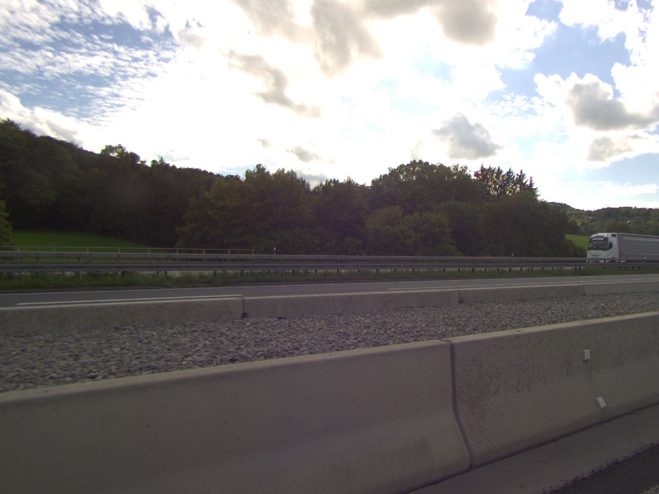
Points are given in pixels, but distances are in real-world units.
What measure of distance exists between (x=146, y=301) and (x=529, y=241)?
60.7 metres

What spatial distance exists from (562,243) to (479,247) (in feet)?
42.0

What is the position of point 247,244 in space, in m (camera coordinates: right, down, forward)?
(-8.00, -0.26, 40.64)

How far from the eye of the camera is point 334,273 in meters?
21.8

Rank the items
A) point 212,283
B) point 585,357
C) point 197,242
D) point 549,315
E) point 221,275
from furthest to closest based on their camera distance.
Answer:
point 197,242 → point 221,275 → point 212,283 → point 549,315 → point 585,357

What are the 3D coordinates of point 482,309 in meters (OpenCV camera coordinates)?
(2.16, 0.84, 5.65)

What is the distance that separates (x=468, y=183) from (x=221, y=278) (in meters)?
61.0

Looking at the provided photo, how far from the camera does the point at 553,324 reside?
485 centimetres

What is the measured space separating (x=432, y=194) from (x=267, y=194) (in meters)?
42.5

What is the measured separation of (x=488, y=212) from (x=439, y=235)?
11074 millimetres

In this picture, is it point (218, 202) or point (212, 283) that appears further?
point (218, 202)

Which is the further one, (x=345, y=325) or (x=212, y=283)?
(x=212, y=283)

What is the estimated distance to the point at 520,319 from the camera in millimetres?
4906

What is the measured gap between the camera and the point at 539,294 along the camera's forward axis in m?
7.43

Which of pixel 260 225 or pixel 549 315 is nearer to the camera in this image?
pixel 549 315

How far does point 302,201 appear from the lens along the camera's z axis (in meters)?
43.0

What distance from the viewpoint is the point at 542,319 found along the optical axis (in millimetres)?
5062

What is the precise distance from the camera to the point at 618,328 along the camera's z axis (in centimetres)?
411

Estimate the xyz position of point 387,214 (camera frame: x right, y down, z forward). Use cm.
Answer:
(699, -372, 4917)

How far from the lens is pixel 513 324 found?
4.66 metres

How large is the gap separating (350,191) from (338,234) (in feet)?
16.2

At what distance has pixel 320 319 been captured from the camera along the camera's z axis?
474cm

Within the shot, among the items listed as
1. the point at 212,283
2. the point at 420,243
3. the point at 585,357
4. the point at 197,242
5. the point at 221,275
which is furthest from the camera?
the point at 420,243
